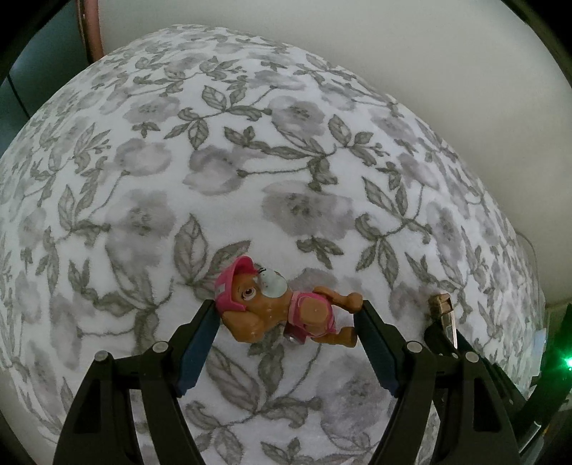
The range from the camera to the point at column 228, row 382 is twelve centimetres.
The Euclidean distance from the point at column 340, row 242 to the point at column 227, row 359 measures twelve centimetres.
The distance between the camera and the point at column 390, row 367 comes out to six centimetres.
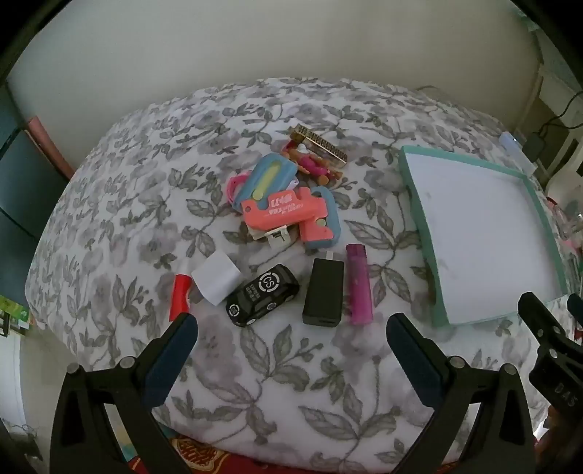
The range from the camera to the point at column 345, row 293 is twenty-one centimetres.
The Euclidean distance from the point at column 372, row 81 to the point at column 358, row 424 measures sixty-three centimetres.
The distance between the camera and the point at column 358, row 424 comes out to fifteen centimetres.
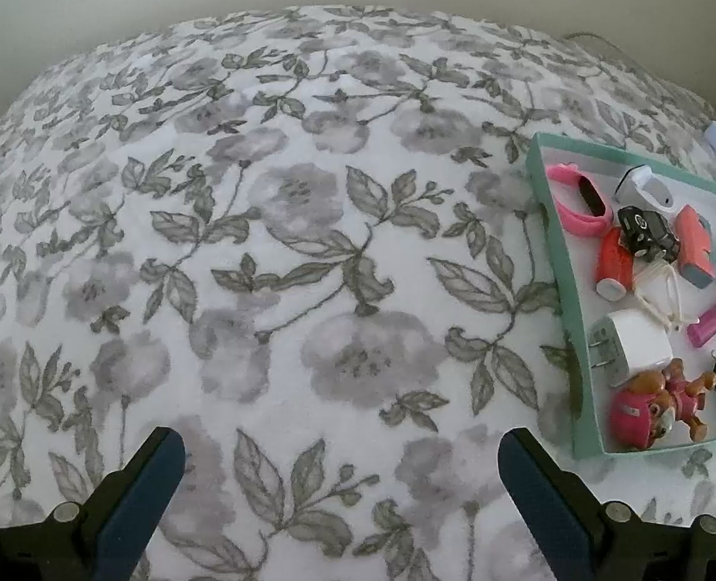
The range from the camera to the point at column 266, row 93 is thirty-three centimetres.
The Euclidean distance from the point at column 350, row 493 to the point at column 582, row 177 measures twenty-seven centimetres.
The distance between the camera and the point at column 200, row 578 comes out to fifteen centimetres.
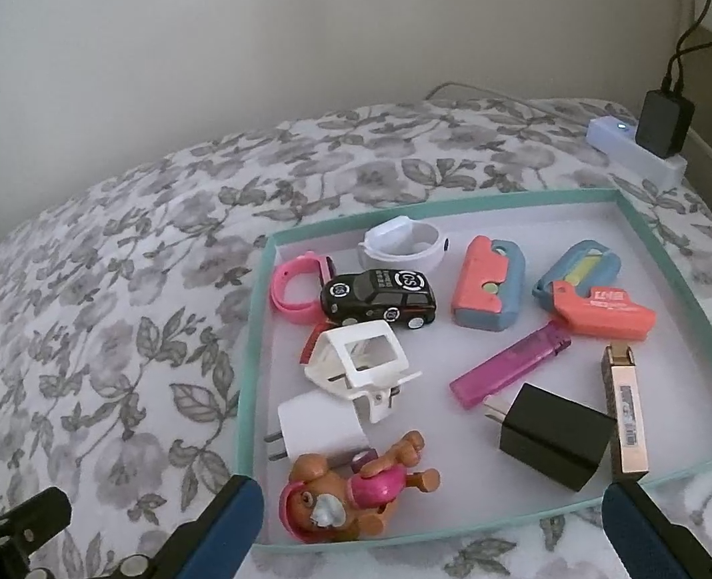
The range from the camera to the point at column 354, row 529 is seventeen centimetres.
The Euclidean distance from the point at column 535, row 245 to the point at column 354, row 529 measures twenty-four centimetres.
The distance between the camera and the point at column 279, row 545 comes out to seventeen centimetres.
